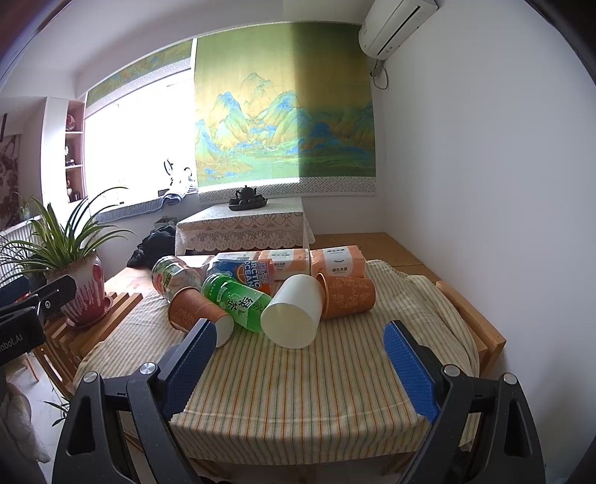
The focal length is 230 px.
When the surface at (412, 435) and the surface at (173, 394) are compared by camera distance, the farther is the surface at (412, 435).
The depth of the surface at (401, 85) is 111.5 centimetres.
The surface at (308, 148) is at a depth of 164.5 centimetres.
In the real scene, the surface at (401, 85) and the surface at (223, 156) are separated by 145.4 centimetres, point to point.
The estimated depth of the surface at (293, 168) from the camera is 170.7 centimetres.
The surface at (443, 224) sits 102.6 centimetres from the camera.
